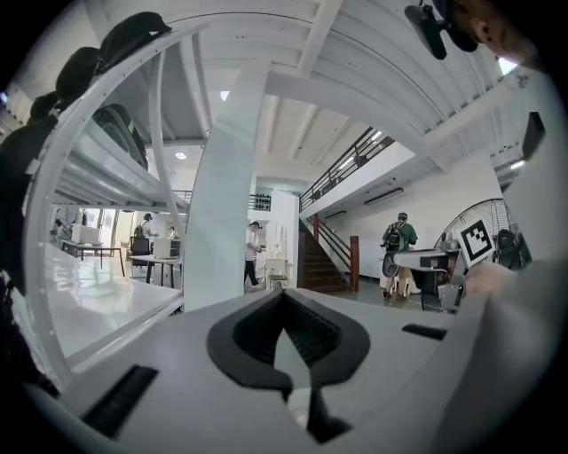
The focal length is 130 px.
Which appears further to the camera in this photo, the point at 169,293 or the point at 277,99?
the point at 277,99

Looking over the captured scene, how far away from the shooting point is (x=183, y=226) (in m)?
0.460

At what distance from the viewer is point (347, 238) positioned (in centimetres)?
460.7

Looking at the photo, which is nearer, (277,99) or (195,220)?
(195,220)

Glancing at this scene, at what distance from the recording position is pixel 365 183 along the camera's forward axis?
2.591 meters

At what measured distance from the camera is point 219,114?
545 millimetres

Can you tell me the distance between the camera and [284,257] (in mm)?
2925

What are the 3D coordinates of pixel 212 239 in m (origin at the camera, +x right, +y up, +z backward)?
(-0.259, -0.060, -0.465)

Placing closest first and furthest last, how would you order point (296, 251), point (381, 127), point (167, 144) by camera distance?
point (167, 144), point (381, 127), point (296, 251)

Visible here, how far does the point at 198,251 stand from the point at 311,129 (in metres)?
6.190

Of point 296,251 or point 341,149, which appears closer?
point 296,251

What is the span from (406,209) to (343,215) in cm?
237.3

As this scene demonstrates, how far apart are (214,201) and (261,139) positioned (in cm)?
639.4

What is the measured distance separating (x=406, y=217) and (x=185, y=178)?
7915mm

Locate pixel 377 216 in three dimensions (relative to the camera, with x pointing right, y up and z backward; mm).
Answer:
(2780, 209, -3413)

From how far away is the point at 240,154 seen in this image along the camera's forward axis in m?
0.538

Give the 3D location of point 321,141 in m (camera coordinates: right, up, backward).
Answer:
(1.822, 3.804, -5.452)

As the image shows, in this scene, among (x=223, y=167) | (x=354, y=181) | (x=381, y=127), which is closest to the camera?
(x=223, y=167)

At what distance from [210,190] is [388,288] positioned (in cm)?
313.5

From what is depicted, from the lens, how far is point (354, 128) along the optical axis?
13.974ft

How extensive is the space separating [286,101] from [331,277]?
5.802m

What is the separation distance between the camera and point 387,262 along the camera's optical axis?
6.734 feet

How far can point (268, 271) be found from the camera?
268.7 centimetres
